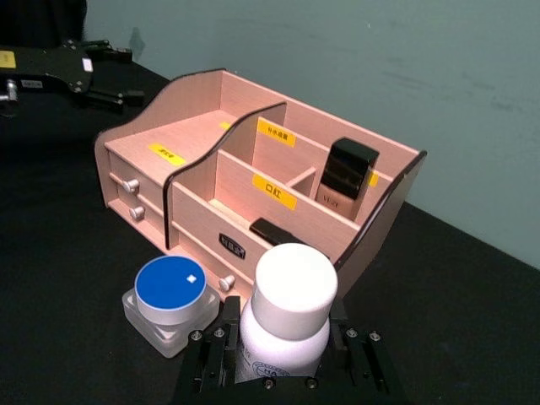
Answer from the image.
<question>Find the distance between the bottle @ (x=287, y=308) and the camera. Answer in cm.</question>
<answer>About 12.3 cm</answer>
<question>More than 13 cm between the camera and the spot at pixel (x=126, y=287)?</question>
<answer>Yes</answer>
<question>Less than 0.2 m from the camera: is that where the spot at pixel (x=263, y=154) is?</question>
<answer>No</answer>
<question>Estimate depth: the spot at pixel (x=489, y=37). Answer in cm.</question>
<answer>About 37.8 cm</answer>
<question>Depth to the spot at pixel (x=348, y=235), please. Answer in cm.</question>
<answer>About 27.0 cm</answer>
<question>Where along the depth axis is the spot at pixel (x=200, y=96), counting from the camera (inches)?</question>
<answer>About 16.8 in</answer>
